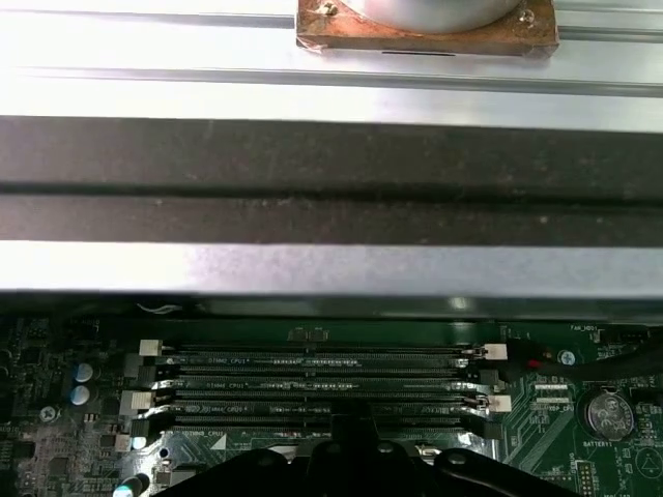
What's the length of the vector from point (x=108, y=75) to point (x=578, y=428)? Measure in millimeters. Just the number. 307
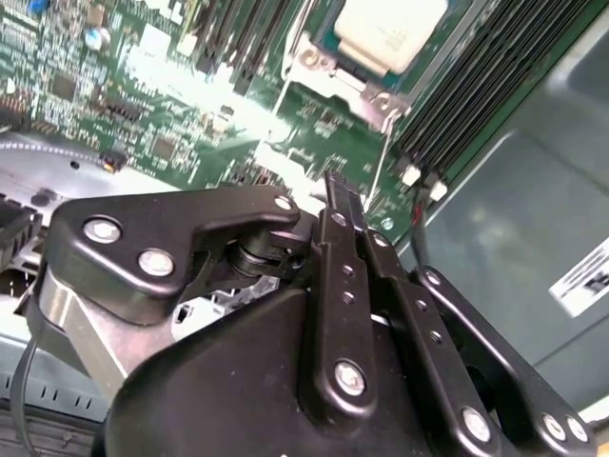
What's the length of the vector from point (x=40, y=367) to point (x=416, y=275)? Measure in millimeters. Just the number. 206
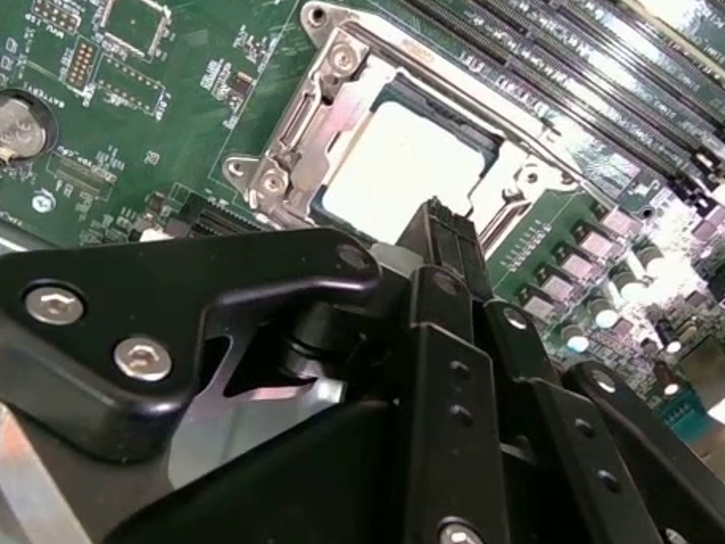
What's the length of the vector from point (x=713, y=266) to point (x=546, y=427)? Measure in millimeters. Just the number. 165
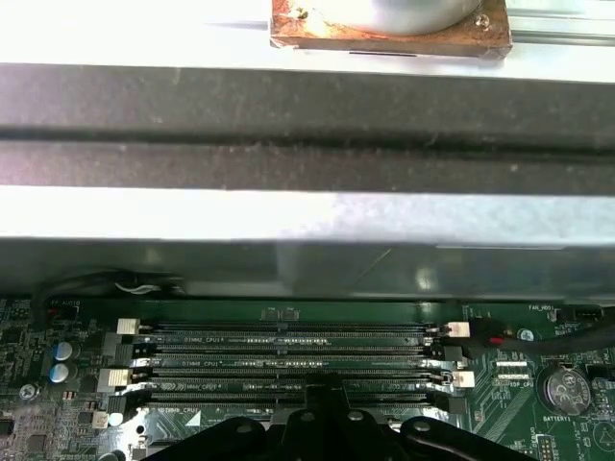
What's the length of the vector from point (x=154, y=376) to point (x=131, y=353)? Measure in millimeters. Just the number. 19
